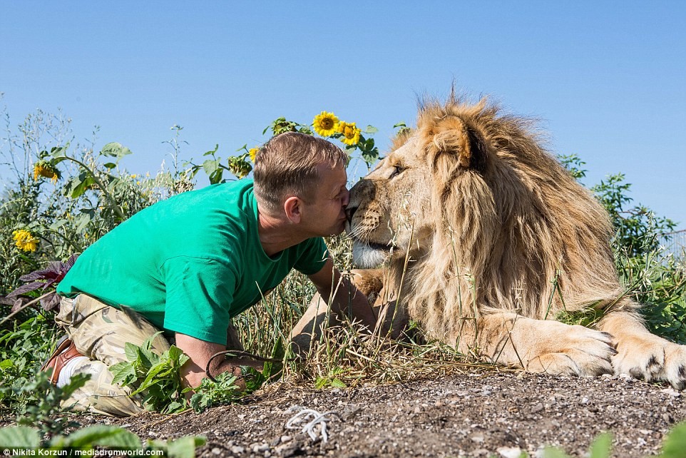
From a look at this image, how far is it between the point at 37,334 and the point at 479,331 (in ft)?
10.5

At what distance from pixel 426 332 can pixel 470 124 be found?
1.23 metres

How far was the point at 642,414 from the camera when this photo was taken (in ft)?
7.14

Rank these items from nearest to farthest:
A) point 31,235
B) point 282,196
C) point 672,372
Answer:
point 672,372
point 282,196
point 31,235

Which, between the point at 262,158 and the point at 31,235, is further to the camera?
the point at 31,235

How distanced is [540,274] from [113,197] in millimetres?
3133

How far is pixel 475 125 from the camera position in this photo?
368cm

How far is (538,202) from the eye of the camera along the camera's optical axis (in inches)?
143

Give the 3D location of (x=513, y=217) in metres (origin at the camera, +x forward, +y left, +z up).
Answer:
(3.60, -0.98, 0.06)

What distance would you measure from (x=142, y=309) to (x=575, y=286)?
2.41m

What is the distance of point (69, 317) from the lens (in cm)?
372

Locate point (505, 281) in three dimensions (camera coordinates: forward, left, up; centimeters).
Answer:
(358, -93, -30)

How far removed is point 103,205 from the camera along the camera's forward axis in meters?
4.82

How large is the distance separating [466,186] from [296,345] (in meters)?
1.41

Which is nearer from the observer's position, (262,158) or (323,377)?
(323,377)

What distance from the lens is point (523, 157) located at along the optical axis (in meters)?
3.78

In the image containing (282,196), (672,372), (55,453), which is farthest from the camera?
(282,196)

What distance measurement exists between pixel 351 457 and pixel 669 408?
1276 millimetres

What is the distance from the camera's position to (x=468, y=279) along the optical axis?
3170mm

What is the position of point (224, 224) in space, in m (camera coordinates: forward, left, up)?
(3.31, 0.63, 0.02)

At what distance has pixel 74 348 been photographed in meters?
3.77

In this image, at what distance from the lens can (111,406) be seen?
3225 millimetres

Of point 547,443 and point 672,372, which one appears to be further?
point 672,372
